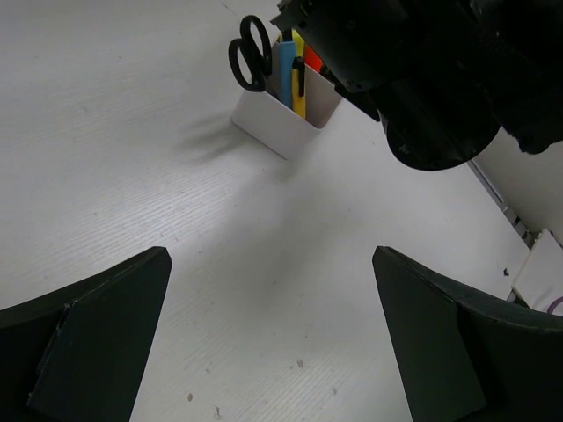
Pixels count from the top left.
depth reading for point (132, 242): 30.9 cm
far object point (148, 168) vs point (444, 203): point (444, 203)
point (108, 259) range from camera: 29.5 cm
point (63, 368) observed depth: 7.9 cm
estimated depth of point (108, 246): 29.9 cm
